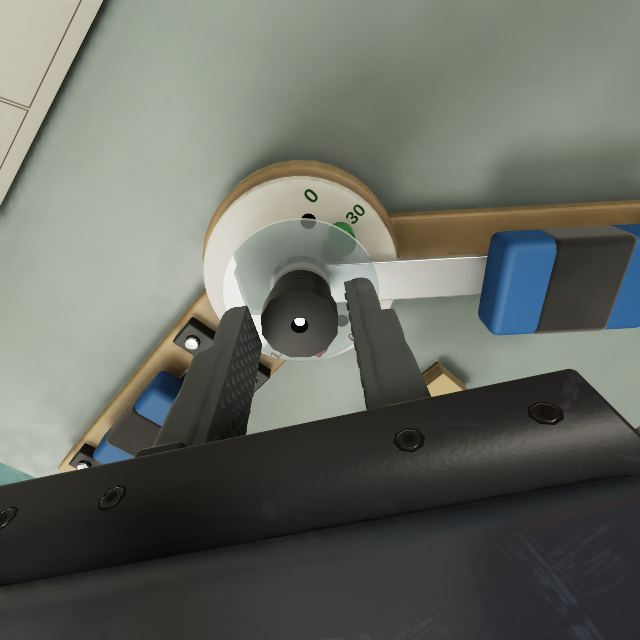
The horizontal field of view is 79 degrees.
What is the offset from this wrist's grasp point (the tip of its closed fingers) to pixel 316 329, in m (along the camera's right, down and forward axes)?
(0.006, 0.006, -0.009)

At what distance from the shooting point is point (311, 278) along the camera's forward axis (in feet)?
0.511

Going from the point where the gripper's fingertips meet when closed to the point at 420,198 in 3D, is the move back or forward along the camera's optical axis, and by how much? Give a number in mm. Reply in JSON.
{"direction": "forward", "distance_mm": 42}

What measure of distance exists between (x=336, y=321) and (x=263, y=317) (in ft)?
0.090

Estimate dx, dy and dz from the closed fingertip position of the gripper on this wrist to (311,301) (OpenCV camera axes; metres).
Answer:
(0.004, -0.004, -0.015)

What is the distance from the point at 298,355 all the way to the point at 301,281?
0.097 feet

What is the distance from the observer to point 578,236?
0.501ft

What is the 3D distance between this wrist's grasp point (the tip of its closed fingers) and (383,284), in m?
0.046

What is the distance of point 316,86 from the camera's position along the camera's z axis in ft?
0.566

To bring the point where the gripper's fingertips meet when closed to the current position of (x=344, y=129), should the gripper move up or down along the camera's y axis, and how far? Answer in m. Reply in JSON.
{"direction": "up", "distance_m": 0.088}

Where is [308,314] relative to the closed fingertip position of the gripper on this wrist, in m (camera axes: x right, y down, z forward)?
(0.003, 0.000, -0.012)

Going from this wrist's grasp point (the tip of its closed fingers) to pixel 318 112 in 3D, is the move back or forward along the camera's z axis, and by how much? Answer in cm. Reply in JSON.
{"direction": "forward", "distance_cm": 2.2}

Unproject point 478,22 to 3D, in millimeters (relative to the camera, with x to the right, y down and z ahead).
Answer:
(67, -126, 163)

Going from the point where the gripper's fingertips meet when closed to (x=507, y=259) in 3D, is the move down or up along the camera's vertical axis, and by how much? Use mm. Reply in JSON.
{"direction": "up", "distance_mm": 22}

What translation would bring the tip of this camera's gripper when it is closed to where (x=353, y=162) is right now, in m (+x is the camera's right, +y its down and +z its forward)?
(0.024, -0.075, 0.033)

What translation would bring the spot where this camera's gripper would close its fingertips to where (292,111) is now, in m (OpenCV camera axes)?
(-0.005, -0.094, 0.021)

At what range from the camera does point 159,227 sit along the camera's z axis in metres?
0.202

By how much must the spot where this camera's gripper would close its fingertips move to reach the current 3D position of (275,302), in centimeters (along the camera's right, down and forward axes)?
(-0.9, -0.4, -1.5)

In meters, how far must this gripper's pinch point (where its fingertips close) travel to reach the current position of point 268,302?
0.019

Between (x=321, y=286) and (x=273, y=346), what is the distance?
3.0 cm
